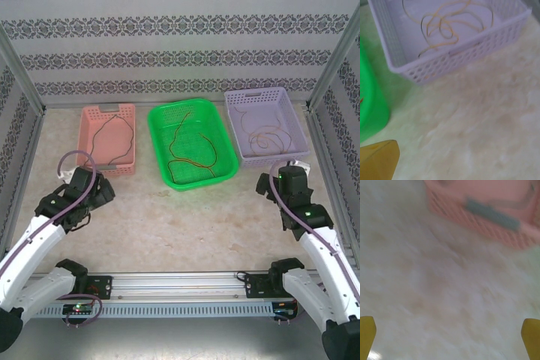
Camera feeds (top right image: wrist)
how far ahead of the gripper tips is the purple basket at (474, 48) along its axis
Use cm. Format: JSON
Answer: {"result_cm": 20.3}
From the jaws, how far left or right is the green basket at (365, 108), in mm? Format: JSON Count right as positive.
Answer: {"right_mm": -132}
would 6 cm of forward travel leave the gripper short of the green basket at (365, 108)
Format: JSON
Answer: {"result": true}
